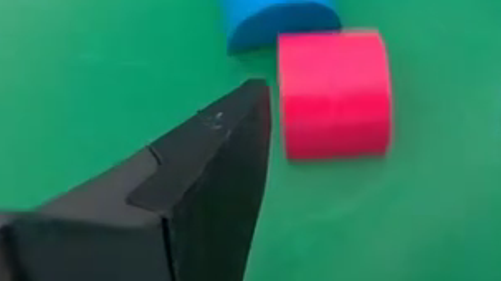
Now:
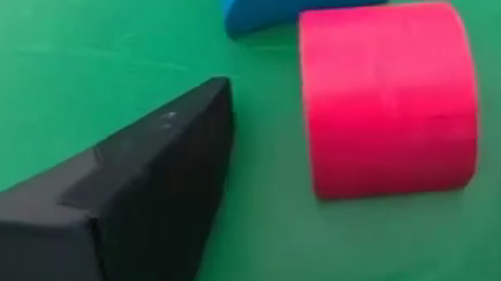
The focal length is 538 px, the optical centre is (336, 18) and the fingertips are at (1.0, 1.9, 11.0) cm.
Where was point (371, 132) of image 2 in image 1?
[322, 114]
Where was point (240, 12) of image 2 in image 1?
[238, 37]
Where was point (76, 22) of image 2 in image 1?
[118, 40]
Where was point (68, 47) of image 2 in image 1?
[112, 57]
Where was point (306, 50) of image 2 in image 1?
[282, 62]
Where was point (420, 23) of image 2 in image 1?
[355, 45]
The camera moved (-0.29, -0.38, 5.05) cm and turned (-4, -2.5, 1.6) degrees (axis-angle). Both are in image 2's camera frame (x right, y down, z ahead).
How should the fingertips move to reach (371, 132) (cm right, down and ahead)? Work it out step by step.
In image 1: (322, 114)
Lens distortion: small
Without the rotation = (322, 114) rotated by (4, 2.5, -1.6) degrees = (348, 76)
Shift in y = 76 − 132 = -56 px
Pixels from centre = 76 − 18 = 58 px
Depth = (focal length × move down − pixels from centre × move ahead) ÷ shift = (538 × (-0.38) − 58 × 5.05) ÷ (-56) = (-204.44 − 292.9) ÷ (-56) = -497.34 ÷ (-56) = 8.9 cm
Right of the camera = (x − centre x) × depth ÷ focal length = (371 − 336) × 8.9 ÷ 538 = 0.6 cm
Down from the camera = (y − centre y) × depth ÷ focal length = (132 − 18) × 8.9 ÷ 538 = 1.9 cm
From the fingertips = (right, down, depth) − fingertips = (0.6, 1.9, 8.9) − (1.0, 1.9, 11.0) = (-0.4, 0.0, -2.1) cm
Would closing now pinch that exact spot? yes
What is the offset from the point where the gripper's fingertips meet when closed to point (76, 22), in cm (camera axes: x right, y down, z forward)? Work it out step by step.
In image 1: (118, 40)
Lens distortion: small
Without the rotation = (118, 40) rotated by (4, 2.5, -1.6) degrees = (145, 8)
Shift in x = 145 − 76 = 69 px
Pixels from centre = 145 − 336 = -191 px
Depth = (focal length × move right − pixels from centre × move ahead) ÷ shift = (538 × (-0.29) − (-191) × 5.05) ÷ 69 = (-156.02 − (-964.55)) ÷ 69 = 808.53 ÷ 69 = 11.7 cm
Right of the camera = (x − centre x) × depth ÷ focal length = (76 − 336) × 11.7 ÷ 538 = -5.7 cm
Down from the camera = (y − centre y) × depth ÷ focal length = (22 − 18) × 11.7 ÷ 538 = 0.1 cm
From the fingertips = (right, down, depth) − fingertips = (-5.7, 0.1, 11.7) − (1.0, 1.9, 11.0) = (-6.7, -1.8, 0.7) cm
Would closing now pinch that exact spot? no
